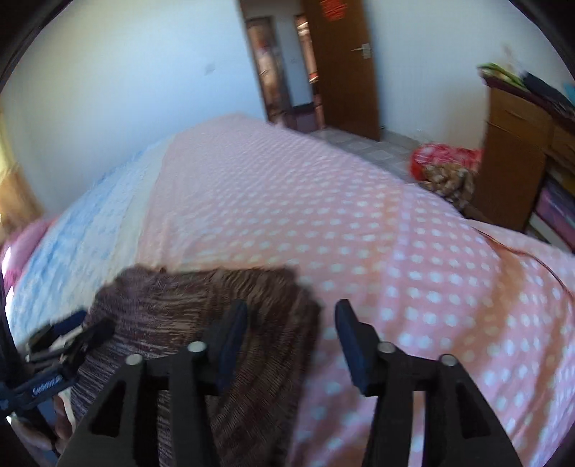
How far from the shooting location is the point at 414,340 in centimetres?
12.3

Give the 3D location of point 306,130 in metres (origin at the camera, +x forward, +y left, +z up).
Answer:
(2.615, -0.209, 1.546)

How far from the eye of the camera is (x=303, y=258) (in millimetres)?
200

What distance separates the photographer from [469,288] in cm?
13.6

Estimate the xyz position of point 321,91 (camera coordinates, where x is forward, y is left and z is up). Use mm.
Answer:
(2161, -374, 1885)

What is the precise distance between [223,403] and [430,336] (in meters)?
0.14

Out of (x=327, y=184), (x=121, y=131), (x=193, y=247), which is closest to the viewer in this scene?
(x=193, y=247)

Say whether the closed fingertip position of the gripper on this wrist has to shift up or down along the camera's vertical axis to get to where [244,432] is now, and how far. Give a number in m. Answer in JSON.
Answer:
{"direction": "down", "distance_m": 0.057}

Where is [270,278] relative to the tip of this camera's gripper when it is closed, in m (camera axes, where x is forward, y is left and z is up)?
(0.012, 0.014, 0.016)

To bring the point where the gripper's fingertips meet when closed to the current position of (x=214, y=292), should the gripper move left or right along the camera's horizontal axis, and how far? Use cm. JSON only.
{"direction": "left", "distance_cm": 5.1}

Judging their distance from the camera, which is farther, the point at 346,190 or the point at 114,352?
the point at 346,190

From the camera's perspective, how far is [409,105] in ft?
4.45

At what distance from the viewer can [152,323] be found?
0.449 feet

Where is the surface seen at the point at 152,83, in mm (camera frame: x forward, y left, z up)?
(1320, 1289, 1529)

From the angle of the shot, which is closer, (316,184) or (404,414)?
(404,414)

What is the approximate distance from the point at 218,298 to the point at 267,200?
0.583 ft

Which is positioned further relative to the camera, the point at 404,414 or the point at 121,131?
the point at 121,131

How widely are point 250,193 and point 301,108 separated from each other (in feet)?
12.86

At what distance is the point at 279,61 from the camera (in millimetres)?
2749

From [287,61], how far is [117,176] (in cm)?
363.5

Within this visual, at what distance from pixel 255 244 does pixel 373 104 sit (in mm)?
2079

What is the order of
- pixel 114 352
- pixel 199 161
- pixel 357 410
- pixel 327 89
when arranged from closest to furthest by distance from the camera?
pixel 357 410, pixel 114 352, pixel 199 161, pixel 327 89

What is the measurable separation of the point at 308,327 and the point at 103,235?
1.587ft

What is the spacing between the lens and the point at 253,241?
23.0cm

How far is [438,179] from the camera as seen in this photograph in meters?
1.01

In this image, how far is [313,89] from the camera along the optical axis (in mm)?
3320

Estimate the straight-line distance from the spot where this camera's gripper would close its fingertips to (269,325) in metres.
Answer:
0.02
